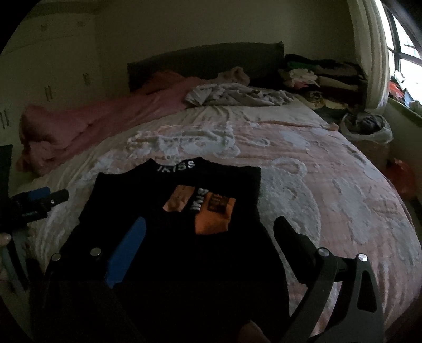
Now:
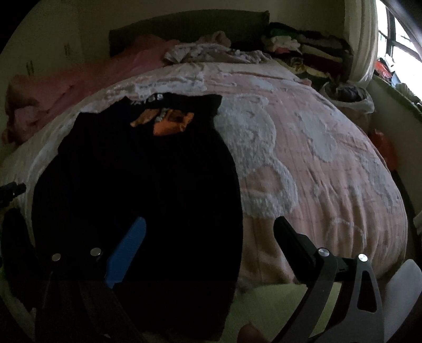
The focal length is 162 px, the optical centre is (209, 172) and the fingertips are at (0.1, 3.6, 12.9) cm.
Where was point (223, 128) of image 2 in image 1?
[267, 218]
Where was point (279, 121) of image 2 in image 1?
[322, 200]
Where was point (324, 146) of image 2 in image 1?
[361, 224]
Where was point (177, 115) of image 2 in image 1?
[217, 202]
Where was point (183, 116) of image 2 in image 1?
[225, 204]
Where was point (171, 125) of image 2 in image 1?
[214, 220]
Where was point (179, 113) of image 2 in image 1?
[219, 198]
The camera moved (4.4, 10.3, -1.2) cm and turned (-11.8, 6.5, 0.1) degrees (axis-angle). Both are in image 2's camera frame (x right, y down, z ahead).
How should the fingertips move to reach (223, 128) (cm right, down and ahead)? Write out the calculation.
Same point in image 1: (267, 218)
Lens distortion: too large to triangulate
Depth by eye ≈ 28.3 cm
Right of the camera ≈ 2.3 cm
Down from the camera ≈ -8.0 cm
From the fingertips = (right, down, depth) - fingertips = (2.3, -8.0, 28.3) - (0.1, 3.6, 12.9) = (2.2, -11.6, 15.4) cm
Is that point where the fingertips would close? no
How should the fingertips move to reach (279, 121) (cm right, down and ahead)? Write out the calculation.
Same point in image 1: (322, 200)
Lens distortion: too large to triangulate
Depth by eye ≈ 29.9 cm
Right of the camera ≈ 14.4 cm
Down from the camera ≈ -10.6 cm
From the fingertips = (right, down, depth) - fingertips = (14.4, -10.6, 29.9) - (0.1, 3.6, 12.9) = (14.3, -14.2, 17.0) cm
Is that point where the fingertips would close? no
